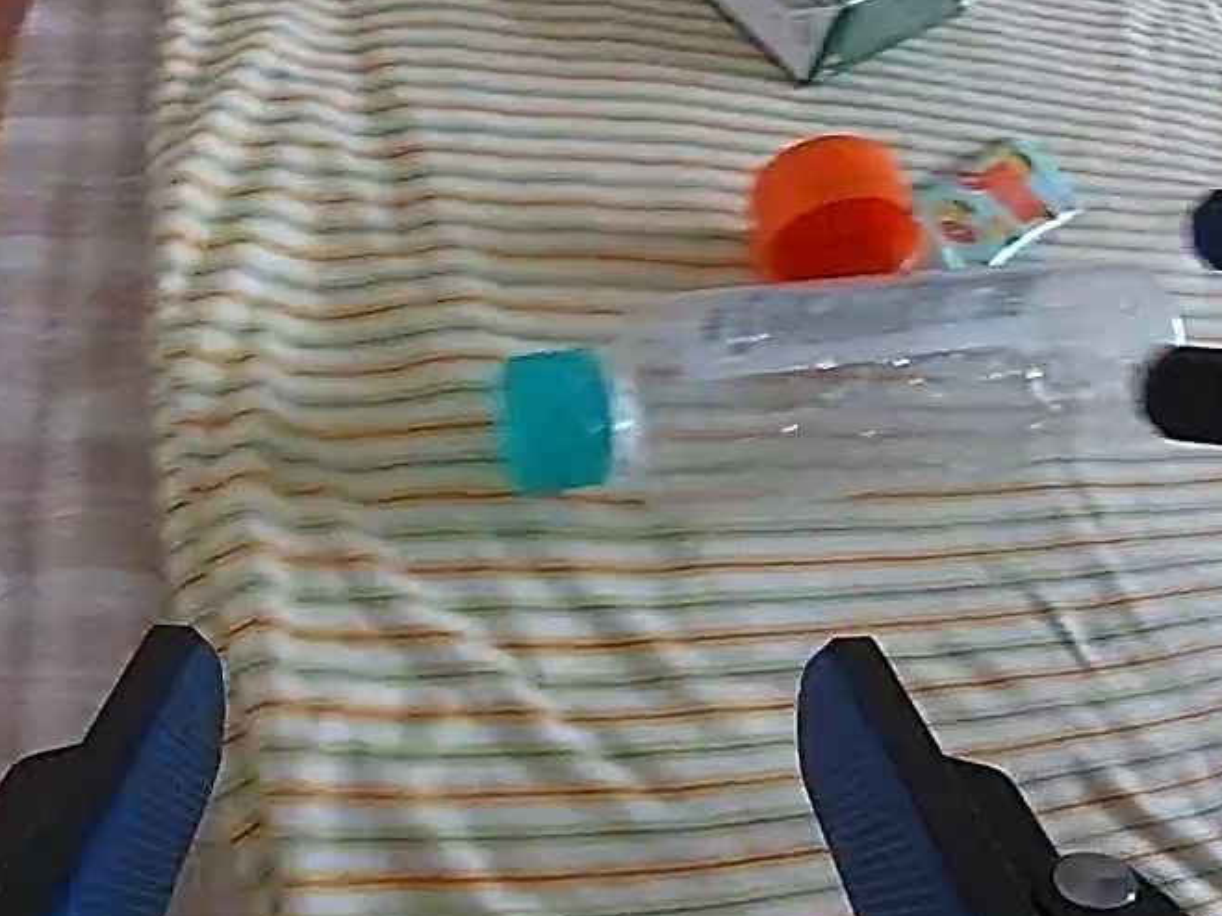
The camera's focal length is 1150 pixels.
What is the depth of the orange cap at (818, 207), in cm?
31.4
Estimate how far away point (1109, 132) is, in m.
0.40
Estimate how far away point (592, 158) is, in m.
0.34
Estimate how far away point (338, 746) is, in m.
0.23
